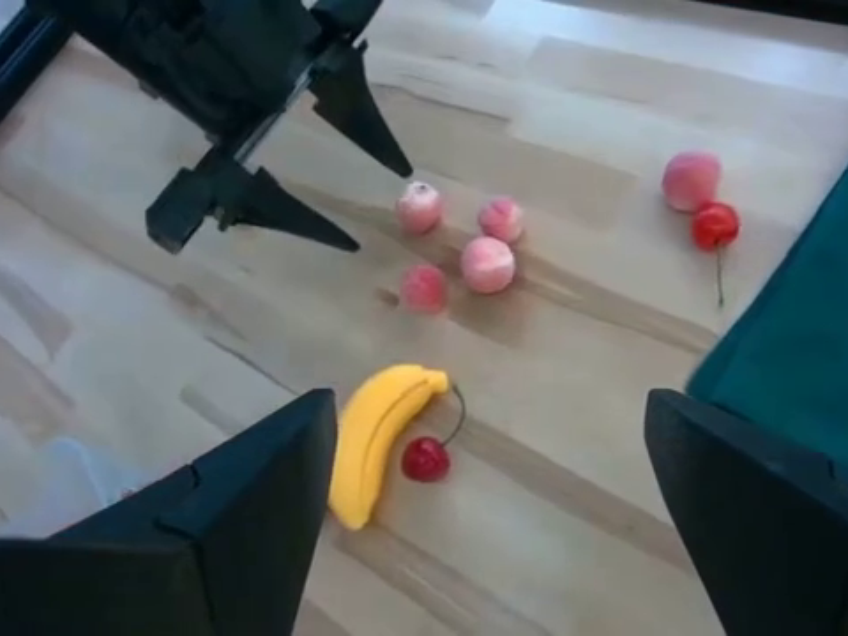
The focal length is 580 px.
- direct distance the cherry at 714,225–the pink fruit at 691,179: 2.9 centimetres
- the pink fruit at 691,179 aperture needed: 2.9 centimetres
